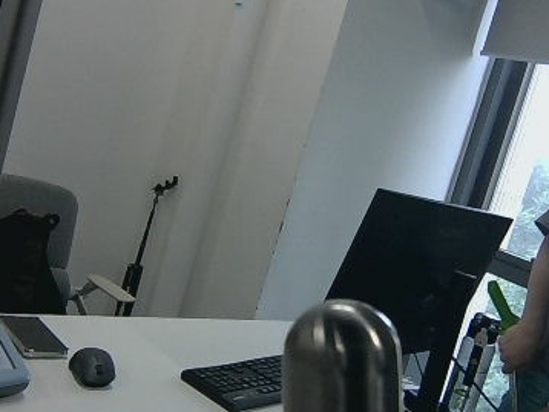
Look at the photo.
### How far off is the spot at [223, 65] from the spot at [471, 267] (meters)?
Approx. 1.549 meters.

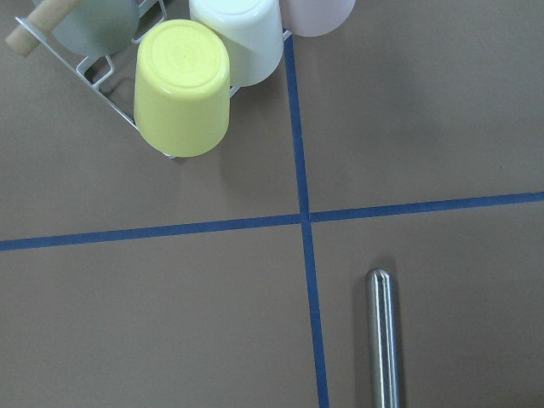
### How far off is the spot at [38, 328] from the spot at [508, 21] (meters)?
Approx. 0.572 meters.

